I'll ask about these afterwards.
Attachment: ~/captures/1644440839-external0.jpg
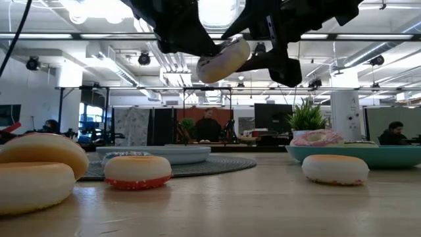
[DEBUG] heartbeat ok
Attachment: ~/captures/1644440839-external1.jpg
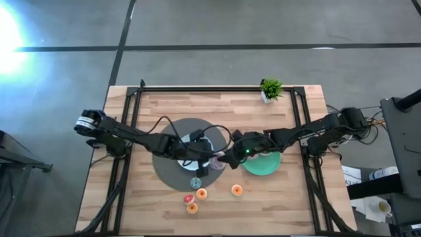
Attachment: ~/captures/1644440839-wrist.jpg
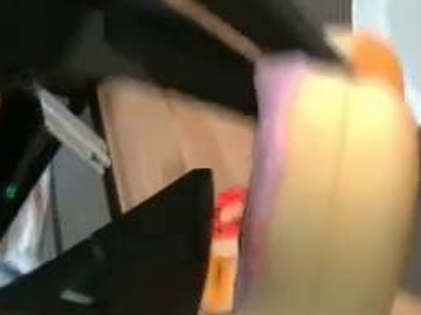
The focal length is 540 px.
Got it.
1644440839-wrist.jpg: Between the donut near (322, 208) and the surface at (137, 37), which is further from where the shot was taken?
surface at (137, 37)
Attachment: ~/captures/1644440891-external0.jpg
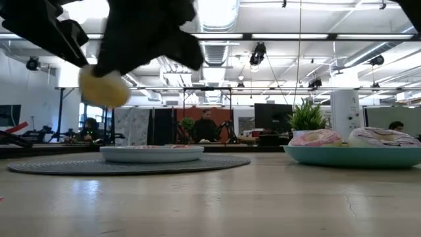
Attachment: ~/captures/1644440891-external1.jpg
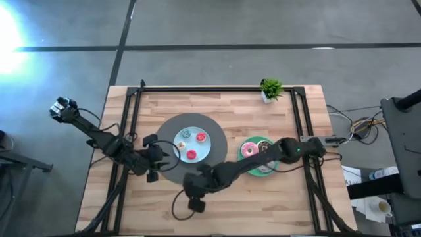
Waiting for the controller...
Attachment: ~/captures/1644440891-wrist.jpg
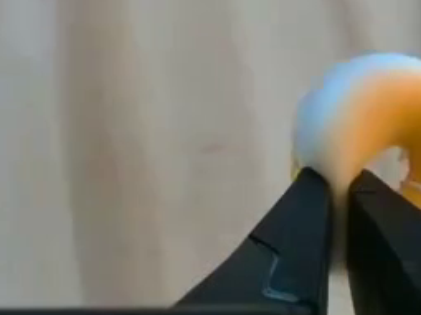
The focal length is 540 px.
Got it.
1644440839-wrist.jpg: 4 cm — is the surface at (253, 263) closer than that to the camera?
no
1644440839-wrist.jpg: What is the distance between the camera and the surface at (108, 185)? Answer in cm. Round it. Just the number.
55
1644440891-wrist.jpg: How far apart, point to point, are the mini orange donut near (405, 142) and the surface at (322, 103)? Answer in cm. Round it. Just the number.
2
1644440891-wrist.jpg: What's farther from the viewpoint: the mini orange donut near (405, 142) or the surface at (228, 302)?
mini orange donut near (405, 142)
